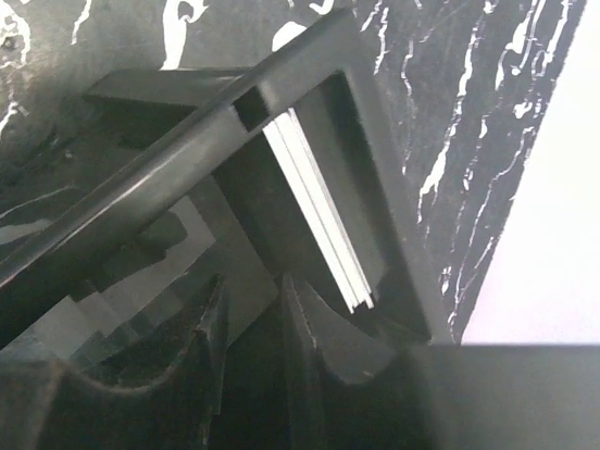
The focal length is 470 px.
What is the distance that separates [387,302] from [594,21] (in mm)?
342

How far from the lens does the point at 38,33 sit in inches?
5.04

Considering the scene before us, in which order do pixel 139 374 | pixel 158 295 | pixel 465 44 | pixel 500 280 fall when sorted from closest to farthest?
pixel 139 374, pixel 158 295, pixel 465 44, pixel 500 280

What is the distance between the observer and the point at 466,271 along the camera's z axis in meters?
0.34

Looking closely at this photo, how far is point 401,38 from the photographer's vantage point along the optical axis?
234mm

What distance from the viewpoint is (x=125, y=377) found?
0.220 ft

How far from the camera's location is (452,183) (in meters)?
0.30

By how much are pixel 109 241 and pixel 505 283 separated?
0.36 m

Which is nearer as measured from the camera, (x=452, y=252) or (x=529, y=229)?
(x=452, y=252)

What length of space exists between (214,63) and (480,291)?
27.9cm

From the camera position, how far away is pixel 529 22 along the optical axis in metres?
0.31

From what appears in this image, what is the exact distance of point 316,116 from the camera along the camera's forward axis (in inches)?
4.25

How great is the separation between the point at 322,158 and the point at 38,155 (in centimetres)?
8.8

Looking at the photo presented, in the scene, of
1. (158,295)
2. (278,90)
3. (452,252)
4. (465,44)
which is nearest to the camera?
(278,90)

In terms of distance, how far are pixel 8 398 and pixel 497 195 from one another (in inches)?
13.67

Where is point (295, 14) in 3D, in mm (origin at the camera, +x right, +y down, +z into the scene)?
(-2, -84, 187)

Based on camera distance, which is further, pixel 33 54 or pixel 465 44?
pixel 465 44

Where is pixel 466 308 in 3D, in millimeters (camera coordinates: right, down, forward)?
(121, 61, 356)

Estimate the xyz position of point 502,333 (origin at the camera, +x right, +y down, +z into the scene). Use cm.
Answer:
(15.5, 8.3, 37.7)

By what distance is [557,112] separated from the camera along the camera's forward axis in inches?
14.73

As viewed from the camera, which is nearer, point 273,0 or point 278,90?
point 278,90

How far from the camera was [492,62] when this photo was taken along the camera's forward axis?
0.968 feet

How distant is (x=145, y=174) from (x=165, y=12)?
97mm
